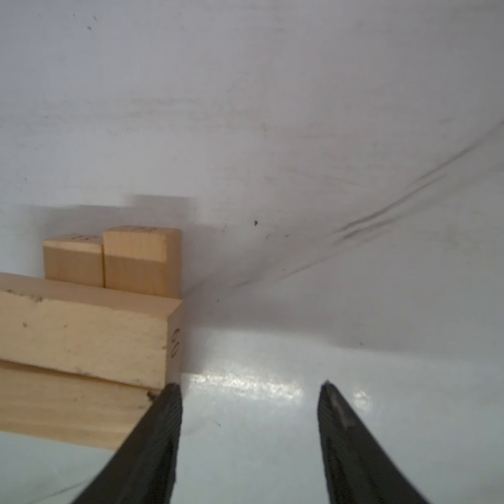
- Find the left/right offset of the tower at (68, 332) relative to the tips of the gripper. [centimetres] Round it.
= 6 left
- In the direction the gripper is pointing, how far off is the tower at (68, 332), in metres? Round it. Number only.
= 0.01
